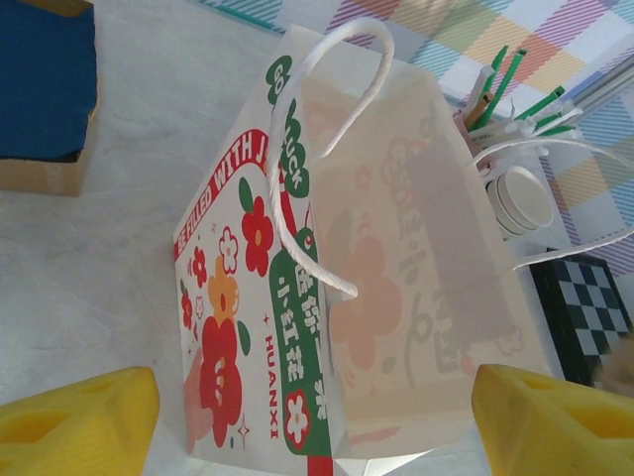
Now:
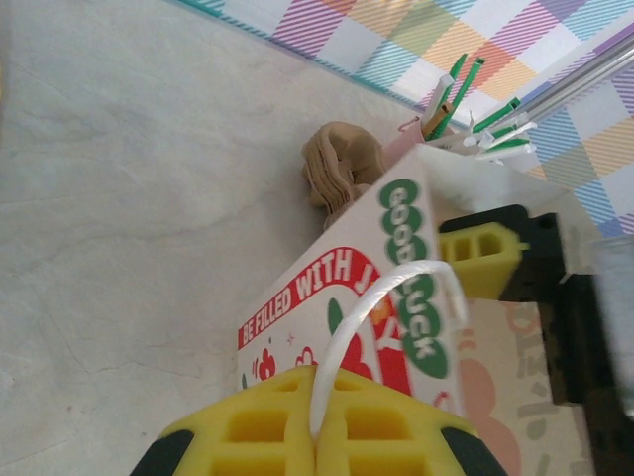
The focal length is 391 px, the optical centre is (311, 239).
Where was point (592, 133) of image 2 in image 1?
out of view
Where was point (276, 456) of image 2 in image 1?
on the gripper
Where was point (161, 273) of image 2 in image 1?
hidden
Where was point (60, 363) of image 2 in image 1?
[146, 323]
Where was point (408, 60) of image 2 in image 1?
[450, 58]
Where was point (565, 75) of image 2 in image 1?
[617, 63]
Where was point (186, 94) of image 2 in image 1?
[244, 97]
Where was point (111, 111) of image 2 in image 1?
[182, 113]
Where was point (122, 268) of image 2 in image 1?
hidden
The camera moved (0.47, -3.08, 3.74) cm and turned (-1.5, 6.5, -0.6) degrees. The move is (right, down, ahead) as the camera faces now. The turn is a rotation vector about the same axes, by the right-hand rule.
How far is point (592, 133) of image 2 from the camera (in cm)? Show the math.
Same point in image 1: out of view, so can't triangulate
Depth by eye ≈ 78.7 cm
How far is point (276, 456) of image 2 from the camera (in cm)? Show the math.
Same point in image 1: it moves with the camera, so can't triangulate
Depth by eye ≈ 5.8 cm
